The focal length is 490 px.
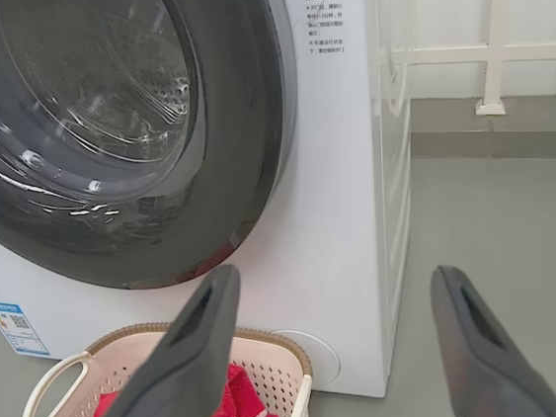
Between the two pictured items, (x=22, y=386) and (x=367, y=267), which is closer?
(x=367, y=267)

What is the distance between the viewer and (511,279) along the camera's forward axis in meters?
0.810

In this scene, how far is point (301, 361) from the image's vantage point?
0.538m

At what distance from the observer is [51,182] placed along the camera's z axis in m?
0.595

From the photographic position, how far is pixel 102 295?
2.166 feet

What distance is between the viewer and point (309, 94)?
43.6 cm

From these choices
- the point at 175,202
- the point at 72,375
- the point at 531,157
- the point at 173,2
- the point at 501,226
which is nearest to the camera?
the point at 173,2

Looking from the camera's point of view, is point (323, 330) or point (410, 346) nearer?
point (323, 330)

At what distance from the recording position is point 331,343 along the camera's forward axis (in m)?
0.586

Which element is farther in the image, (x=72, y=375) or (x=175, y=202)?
(x=72, y=375)

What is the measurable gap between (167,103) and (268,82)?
0.175m

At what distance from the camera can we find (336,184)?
1.552ft

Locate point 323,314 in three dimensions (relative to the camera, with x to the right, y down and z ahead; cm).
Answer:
(5.2, 12.5, 56.5)

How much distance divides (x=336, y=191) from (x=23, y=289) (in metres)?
0.493

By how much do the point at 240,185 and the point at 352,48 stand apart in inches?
5.96

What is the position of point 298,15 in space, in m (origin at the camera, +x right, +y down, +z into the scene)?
(0.016, -0.156, 0.406)

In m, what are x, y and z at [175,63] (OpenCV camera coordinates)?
(-0.100, -0.140, 0.493)

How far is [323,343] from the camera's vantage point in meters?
0.590

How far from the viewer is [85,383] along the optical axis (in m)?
0.598

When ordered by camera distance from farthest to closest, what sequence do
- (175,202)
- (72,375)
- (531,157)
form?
(531,157)
(72,375)
(175,202)

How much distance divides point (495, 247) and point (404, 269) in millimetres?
189

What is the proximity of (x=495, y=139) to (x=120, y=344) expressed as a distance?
0.975 m

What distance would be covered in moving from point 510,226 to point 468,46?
538mm
